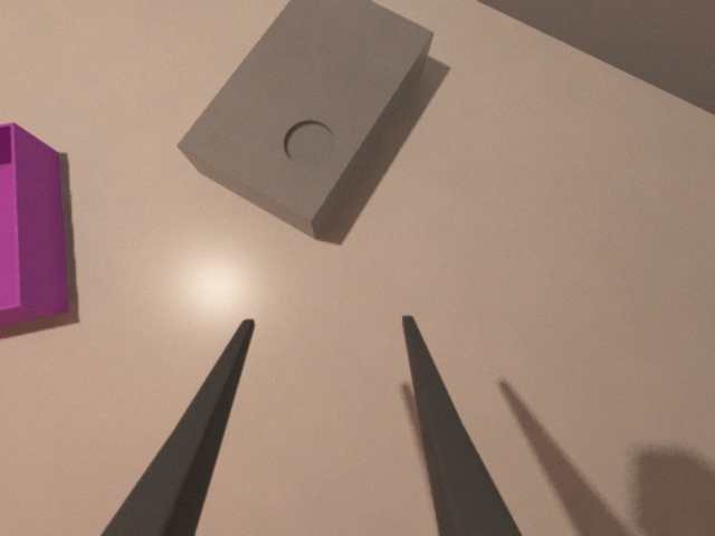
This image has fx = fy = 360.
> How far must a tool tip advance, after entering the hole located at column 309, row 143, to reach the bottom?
0.5 cm.
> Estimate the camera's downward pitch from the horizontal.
78°.
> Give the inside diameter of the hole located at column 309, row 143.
4.0 cm.
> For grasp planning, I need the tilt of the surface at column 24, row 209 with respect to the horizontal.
90°.
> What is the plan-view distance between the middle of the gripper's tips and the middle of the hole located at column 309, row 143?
14.4 cm.
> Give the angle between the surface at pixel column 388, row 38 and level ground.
0°.
